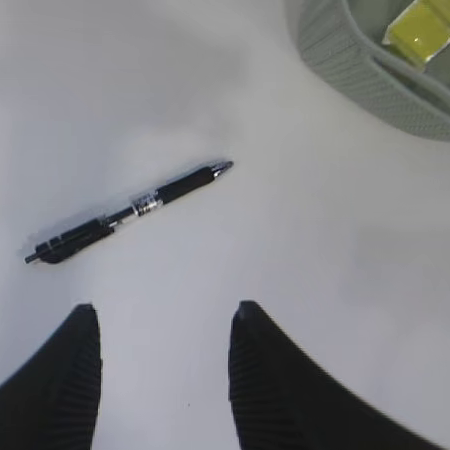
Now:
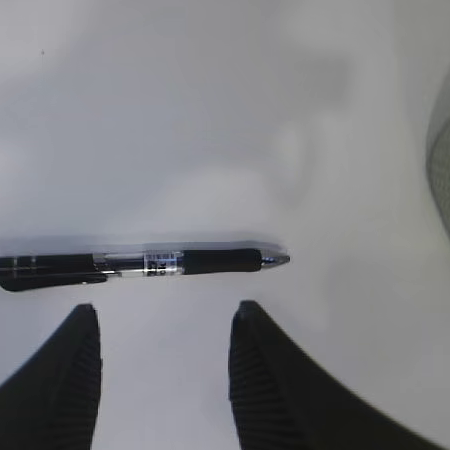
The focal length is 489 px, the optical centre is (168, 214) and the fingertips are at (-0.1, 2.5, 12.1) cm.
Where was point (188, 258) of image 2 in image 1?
[162, 193]
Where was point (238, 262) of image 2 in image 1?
[197, 179]
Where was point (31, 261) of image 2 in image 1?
[59, 239]
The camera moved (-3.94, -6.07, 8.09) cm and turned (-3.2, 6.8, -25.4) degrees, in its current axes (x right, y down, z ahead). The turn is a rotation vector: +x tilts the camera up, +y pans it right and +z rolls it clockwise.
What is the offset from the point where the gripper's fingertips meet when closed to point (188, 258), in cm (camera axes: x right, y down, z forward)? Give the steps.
Same point in image 1: (162, 193)
Lens distortion: small
Without the rotation = (162, 193) rotated by (3.2, -6.8, 25.4) degrees = (121, 153)
Shift in y = 153 - 258 = -105 px
Pixels from centre = 153 - 214 = -61 px
Depth = (focal length * move down - pixels from centre * move ahead) / shift = (489 * (-6.07) - (-61) * 8.09) / (-105) = (-2968.23 - (-493.49)) / (-105) = -2474.74 / (-105) = 23.6 cm
Right of the camera = (x - centre x) * depth / focal length = (188 - 168) * 23.6 / 489 = 1.0 cm
Down from the camera = (y - centre y) * depth / focal length = (258 - 214) * 23.6 / 489 = 2.1 cm
Offset = (right, down, depth) - fingertips = (1.0, 2.1, 23.6) - (-0.1, 2.5, 12.1) = (1.1, -0.4, 11.5) cm
Is that point where the fingertips would close? no
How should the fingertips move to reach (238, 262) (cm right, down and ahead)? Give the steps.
Same point in image 1: (197, 179)
Lens distortion: small
Without the rotation = (197, 179) rotated by (3.2, -6.8, 25.4) degrees = (159, 156)
Shift in y = 156 - 262 = -106 px
Pixels from centre = 156 - 214 = -58 px
Depth = (focal length * move down - pixels from centre * move ahead) / shift = (489 * (-6.07) - (-58) * 8.09) / (-106) = (-2968.23 - (-469.22)) / (-106) = -2499.01 / (-106) = 23.6 cm
Right of the camera = (x - centre x) * depth / focal length = (238 - 168) * 23.6 / 489 = 3.4 cm
Down from the camera = (y - centre y) * depth / focal length = (262 - 214) * 23.6 / 489 = 2.3 cm
Offset = (right, down, depth) - fingertips = (3.4, 2.3, 23.6) - (-0.1, 2.5, 12.1) = (3.5, -0.2, 11.5) cm
Is that point where the fingertips would close? no
